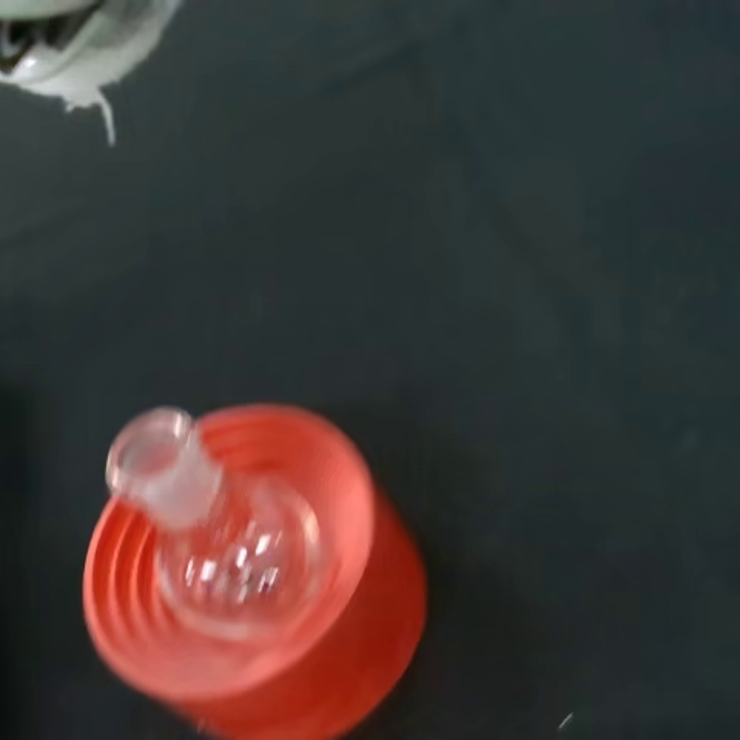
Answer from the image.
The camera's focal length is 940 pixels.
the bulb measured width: 4.3 centimeters
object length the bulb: 7.0 centimeters
